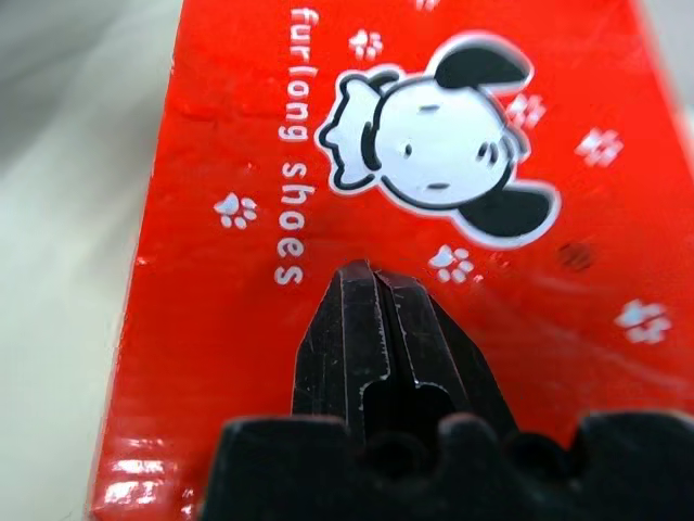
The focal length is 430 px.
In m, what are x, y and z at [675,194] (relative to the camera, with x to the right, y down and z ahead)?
(0.091, -0.017, 0.116)

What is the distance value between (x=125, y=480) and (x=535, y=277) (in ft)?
0.35

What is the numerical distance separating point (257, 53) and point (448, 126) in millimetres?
62

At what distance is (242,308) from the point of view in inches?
4.14

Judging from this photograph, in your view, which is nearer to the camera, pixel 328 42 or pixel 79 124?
pixel 328 42

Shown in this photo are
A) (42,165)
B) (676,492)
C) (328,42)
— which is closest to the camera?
(676,492)

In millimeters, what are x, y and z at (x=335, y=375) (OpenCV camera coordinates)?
(-1, 17, 63)

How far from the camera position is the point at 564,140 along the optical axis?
12.2 cm

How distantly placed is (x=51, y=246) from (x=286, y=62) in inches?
5.87

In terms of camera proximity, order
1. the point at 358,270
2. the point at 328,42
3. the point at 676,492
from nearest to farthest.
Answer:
1. the point at 676,492
2. the point at 358,270
3. the point at 328,42

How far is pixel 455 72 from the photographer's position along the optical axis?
129mm

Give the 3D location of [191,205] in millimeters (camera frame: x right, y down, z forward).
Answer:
(-40, -14, 115)

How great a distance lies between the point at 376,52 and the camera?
13.1 cm

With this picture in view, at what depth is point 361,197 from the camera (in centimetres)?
11.7

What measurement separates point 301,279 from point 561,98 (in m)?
0.09

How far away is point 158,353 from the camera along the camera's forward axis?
100 millimetres

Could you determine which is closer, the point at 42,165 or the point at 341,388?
the point at 341,388

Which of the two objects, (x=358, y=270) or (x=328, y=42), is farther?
(x=328, y=42)

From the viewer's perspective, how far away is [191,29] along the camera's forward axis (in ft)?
0.44

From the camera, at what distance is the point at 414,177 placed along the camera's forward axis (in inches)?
4.68

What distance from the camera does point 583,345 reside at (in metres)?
0.10

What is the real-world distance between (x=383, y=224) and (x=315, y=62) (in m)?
0.06

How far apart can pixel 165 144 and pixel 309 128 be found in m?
0.04
